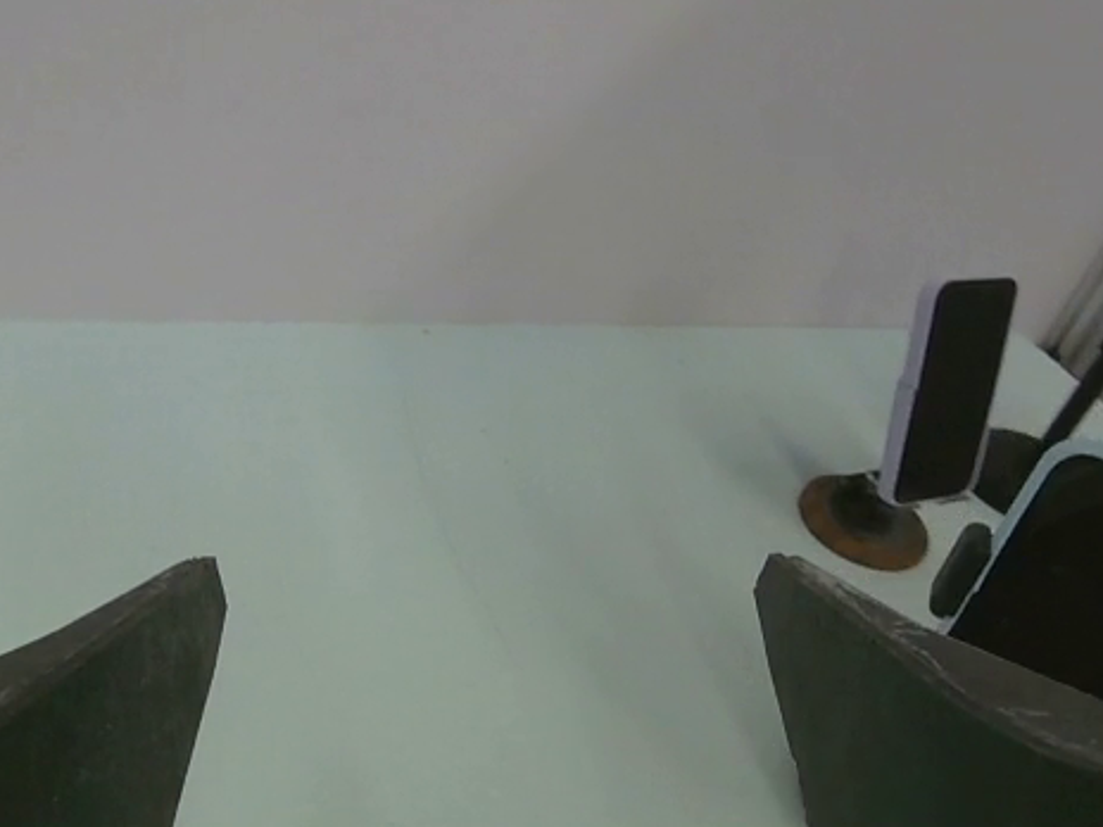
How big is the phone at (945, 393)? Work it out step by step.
Physical size ~ 14.2 cm
Edges: (923, 499), (969, 281)
Apparent size = sqrt((969 - 923)**2 + (499 - 281)**2) = 223 px
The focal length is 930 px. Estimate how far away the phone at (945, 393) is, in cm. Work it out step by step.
Distance = focal length * physical size / apparent size = 930 * 14.2 / 223 = 59.2 cm
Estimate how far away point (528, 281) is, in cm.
76.4
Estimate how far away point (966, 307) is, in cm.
54.8
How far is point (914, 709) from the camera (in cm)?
9.3
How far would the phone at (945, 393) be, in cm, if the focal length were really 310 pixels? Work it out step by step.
Distance = focal length * physical size / apparent size = 310 * 14.2 / 223 = 19.7 cm
